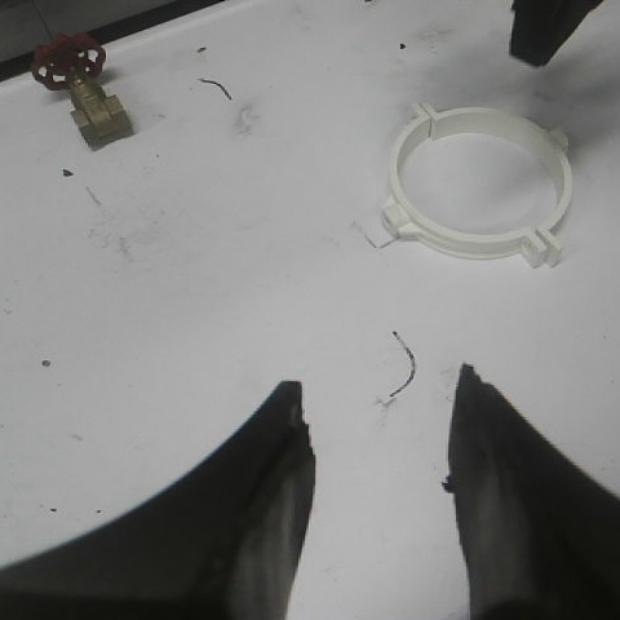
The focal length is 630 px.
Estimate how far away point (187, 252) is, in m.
0.413
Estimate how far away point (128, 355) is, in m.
0.377
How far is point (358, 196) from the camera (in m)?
0.438
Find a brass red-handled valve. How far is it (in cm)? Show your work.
Location: (71, 54)
Opposite edges: (32, 73), (101, 46)
Span in the image = √((101 - 32)² + (73 - 46)²) = 74 px
Actual span ≈ 5.0 cm
Distance = focal length × actual span / span in the image = 630 × 5.0 / 74 = 42.6 cm
